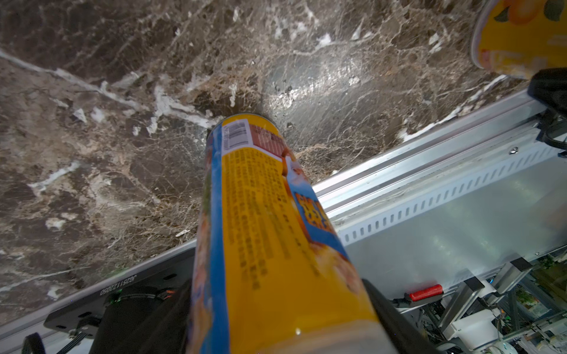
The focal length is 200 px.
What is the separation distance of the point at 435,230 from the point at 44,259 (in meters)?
0.489

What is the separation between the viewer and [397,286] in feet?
1.384

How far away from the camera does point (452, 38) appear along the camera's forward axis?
15.1cm

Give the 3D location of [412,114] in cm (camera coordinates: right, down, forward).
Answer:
(12.6, -5.4, 18.3)

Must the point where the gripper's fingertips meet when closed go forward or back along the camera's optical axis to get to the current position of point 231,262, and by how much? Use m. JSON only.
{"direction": "back", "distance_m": 0.034}

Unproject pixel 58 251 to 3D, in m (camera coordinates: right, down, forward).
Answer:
(-0.201, 0.064, 0.183)

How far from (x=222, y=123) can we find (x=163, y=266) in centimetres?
17.2

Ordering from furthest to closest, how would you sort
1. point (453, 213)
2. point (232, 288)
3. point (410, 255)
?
point (410, 255), point (453, 213), point (232, 288)

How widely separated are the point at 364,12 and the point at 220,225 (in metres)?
0.151

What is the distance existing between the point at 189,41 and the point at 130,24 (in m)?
0.030

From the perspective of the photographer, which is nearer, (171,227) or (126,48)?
(126,48)

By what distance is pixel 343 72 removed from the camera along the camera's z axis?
147 millimetres

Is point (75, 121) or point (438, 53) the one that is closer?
point (75, 121)

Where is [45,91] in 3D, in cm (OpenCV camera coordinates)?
(-13.6, -4.7, 11.6)

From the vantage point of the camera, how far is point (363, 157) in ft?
0.655

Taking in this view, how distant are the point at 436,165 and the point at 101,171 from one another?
0.328 m

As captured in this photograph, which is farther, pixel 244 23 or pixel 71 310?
pixel 71 310

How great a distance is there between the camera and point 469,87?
18.0 cm

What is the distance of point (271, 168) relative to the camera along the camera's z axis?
0.324ft

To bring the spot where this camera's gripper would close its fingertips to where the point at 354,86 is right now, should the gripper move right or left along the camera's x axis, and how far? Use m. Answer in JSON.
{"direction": "right", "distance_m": 0.061}

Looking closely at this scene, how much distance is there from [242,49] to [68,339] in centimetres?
40.0

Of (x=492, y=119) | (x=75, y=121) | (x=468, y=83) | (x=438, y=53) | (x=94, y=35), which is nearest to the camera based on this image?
(x=94, y=35)

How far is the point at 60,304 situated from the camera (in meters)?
0.224

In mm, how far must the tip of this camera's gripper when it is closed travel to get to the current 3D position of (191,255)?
156

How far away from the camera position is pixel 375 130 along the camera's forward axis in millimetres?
184

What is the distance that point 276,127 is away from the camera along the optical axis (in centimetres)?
16.1

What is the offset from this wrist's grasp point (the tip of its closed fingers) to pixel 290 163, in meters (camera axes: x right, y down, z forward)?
(0.008, -0.057, 0.018)
